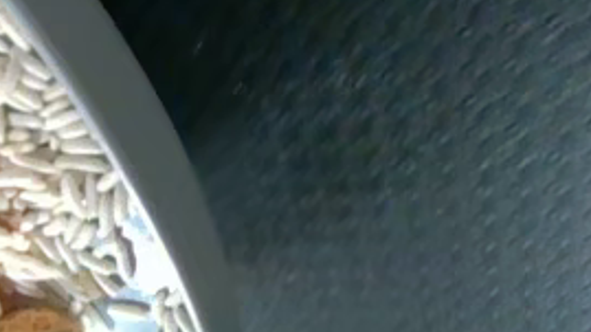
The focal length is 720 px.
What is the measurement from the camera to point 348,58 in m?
0.125

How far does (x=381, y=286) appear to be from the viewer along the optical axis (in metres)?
0.156

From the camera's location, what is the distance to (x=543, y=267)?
0.478 feet

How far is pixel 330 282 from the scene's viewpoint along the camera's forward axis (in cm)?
15.9

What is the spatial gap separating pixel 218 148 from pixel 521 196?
0.191 ft

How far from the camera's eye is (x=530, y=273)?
0.482 ft

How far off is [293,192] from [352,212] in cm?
1.3

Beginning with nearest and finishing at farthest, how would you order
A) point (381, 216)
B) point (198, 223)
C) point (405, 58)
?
point (198, 223), point (405, 58), point (381, 216)

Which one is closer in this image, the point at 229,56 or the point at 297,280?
the point at 229,56

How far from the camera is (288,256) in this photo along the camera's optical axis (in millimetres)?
156

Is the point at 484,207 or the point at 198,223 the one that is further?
the point at 484,207

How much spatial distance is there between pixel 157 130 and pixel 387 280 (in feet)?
0.270

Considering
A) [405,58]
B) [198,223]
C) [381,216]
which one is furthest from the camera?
[381,216]

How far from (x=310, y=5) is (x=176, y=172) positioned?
0.046 meters

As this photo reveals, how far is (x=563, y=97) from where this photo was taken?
0.123 m

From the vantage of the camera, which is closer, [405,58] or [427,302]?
[405,58]

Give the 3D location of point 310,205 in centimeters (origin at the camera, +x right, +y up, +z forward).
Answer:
(0.3, -0.8, 14.6)

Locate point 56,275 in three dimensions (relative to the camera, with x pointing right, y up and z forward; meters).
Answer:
(-0.041, -0.019, 0.119)

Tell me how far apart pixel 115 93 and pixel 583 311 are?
0.111 metres

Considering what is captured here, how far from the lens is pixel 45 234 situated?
11.6 centimetres

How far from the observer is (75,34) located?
0.082m

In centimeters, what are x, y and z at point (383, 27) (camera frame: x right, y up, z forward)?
(1.5, 2.3, 12.1)

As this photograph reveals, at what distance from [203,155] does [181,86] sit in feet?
0.051
